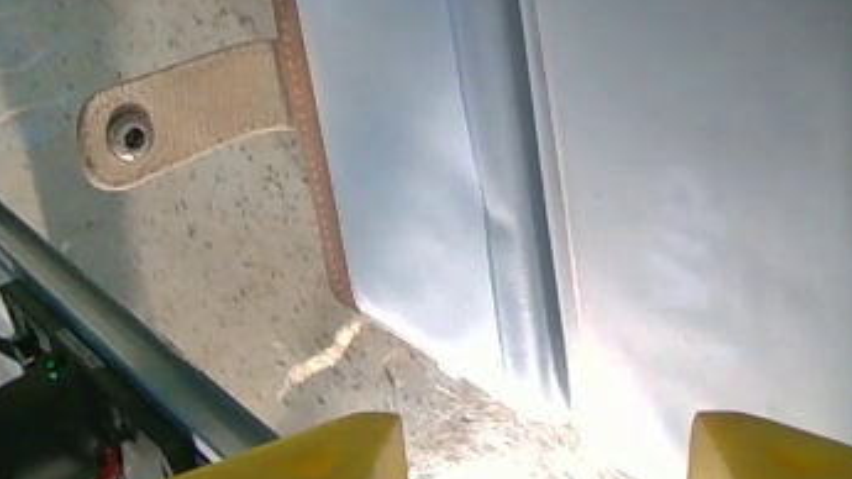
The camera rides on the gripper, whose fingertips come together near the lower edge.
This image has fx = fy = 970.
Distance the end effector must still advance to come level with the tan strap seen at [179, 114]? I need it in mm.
approximately 116 millimeters
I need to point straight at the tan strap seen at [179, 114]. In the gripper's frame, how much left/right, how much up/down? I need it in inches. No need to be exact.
left by 3 inches / down by 1 inch
